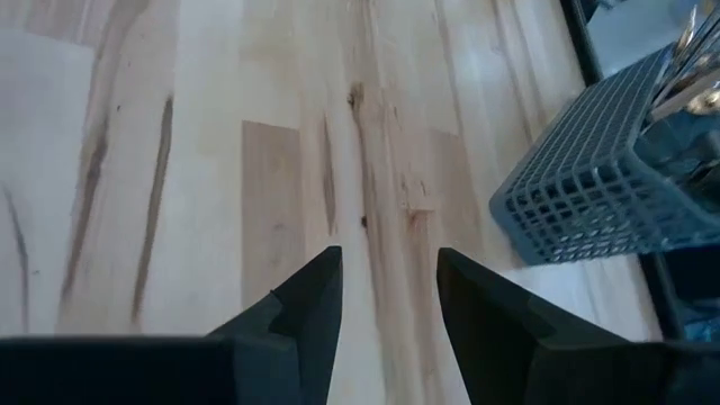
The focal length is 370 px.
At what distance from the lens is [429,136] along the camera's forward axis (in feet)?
1.157

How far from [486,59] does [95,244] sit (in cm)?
43.8

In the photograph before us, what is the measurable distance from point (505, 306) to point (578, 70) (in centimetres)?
65.3

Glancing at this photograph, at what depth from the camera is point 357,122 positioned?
1.023 ft

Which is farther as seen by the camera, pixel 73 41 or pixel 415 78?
pixel 415 78

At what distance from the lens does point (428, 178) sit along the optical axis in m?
0.336

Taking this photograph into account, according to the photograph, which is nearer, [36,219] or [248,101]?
[36,219]

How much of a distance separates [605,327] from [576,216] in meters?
0.193

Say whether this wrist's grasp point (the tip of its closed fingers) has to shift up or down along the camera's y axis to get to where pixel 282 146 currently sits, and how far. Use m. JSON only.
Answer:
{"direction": "up", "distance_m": 0.058}

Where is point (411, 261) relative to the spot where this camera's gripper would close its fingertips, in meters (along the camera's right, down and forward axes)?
(0.032, 0.031, 0.189)

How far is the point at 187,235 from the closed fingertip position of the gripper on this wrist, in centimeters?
15.5

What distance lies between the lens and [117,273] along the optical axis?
194 mm

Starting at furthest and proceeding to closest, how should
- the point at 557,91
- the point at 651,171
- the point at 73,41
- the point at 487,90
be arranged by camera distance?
1. the point at 557,91
2. the point at 487,90
3. the point at 651,171
4. the point at 73,41

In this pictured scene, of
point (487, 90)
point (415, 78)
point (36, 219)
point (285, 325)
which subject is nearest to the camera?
point (285, 325)

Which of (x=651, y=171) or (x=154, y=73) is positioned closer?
(x=154, y=73)

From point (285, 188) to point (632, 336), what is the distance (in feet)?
1.499

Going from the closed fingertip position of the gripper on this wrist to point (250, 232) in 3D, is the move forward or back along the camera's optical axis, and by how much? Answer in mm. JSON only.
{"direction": "forward", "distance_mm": 128}

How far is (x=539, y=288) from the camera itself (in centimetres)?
37.2

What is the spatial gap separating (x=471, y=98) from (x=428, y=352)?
0.899 feet

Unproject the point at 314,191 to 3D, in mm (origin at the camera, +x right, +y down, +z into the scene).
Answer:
(-32, -6, 270)

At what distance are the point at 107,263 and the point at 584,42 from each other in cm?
71.1

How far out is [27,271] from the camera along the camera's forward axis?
175 millimetres

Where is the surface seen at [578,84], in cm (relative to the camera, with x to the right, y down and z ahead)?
(34.6, -18.1, 57.0)

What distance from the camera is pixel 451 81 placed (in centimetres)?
39.8

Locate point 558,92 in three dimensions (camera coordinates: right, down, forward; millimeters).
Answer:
(289, -155, 525)

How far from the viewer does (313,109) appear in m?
0.291

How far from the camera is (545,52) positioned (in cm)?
54.0
